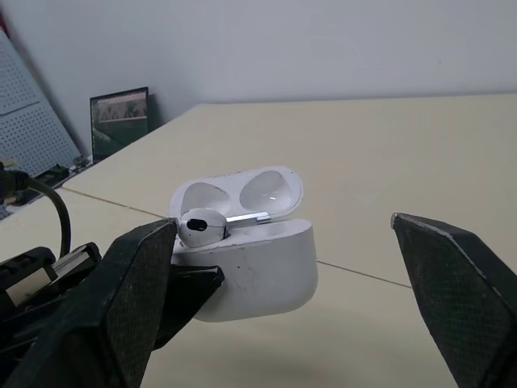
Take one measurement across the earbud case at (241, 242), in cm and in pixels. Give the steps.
Actual size ~ 5.3 cm
Endpoints: (231, 174), (253, 316)
Apparent size = sqrt((253 - 231)**2 + (316 - 174)**2) = 144 px
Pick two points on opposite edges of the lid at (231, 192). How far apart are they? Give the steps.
Actual size ~ 4.7 cm
Endpoints: (174, 192), (302, 192)
Apparent size = 302 - 174 = 128 px
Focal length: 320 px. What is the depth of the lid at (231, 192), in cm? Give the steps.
Depth = focal length * actual size / apparent size = 320 * 4.7 / 128 = 11.8 cm
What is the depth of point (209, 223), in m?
0.104
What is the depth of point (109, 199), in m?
0.517
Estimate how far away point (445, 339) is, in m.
0.075
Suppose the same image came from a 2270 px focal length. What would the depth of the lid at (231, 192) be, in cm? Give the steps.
Depth = focal length * actual size / apparent size = 2270 * 4.7 / 128 = 83.4 cm
